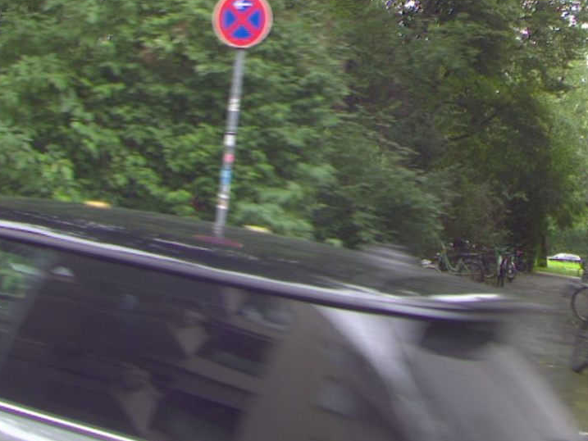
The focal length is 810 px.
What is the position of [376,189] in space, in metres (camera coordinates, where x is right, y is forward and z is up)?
(1.15, 11.57, 0.43)

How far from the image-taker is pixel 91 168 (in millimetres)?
6326

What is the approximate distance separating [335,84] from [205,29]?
1.42 meters

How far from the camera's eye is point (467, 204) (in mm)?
29679

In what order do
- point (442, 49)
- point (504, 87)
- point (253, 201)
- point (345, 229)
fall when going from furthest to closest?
point (504, 87) > point (442, 49) > point (345, 229) > point (253, 201)

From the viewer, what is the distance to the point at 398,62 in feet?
43.4

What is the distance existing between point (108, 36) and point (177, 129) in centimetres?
98

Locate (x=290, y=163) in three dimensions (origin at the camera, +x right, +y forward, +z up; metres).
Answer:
(-0.04, 7.03, 0.48)

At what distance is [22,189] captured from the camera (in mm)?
7014

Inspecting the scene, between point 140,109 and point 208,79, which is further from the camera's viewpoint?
point 140,109

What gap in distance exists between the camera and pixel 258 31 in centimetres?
602

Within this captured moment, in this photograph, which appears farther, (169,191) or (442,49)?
(442,49)

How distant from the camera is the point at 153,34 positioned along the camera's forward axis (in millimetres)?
6462

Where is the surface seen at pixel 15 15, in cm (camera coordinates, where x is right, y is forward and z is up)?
(-230, 647, 162)

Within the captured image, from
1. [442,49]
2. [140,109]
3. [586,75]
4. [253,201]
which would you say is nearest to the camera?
[253,201]

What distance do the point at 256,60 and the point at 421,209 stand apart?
6044 millimetres

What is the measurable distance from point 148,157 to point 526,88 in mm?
38477

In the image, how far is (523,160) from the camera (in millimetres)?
46086

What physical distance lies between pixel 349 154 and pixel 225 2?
5.05 m

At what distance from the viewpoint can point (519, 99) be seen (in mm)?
43422

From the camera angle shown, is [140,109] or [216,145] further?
[140,109]

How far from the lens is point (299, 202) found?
6725mm

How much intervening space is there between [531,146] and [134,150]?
37466 millimetres
